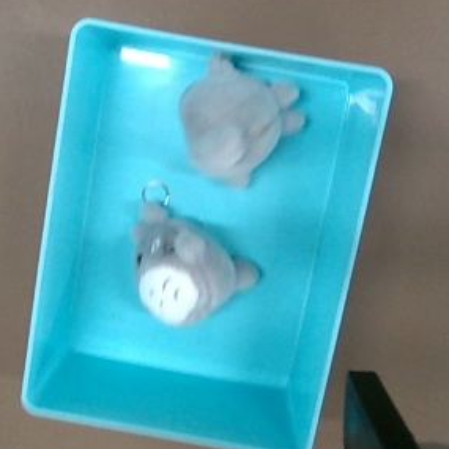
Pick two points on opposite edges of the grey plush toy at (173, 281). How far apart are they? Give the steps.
Actual span ≈ 8.4 cm
Edges: (152, 313), (206, 233)
Apparent span = sqrt((206 - 152)^2 + (313 - 233)^2) = 97 px
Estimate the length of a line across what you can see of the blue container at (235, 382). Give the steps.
Actual span ≈ 24.4 cm
Edges: (46, 215), (352, 268)
Apparent span = sqrt((352 - 46)^2 + (268 - 215)^2) = 311 px
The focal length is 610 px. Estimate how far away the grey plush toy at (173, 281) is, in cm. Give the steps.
Depth = focal length * actual span / apparent span = 610 * 8.4 / 97 = 52.8 cm
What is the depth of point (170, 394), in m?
0.554
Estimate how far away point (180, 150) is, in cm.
56.6
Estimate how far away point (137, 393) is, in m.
0.548
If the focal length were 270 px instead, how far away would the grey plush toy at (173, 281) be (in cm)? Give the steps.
Depth = focal length * actual span / apparent span = 270 * 8.4 / 97 = 23.4 cm
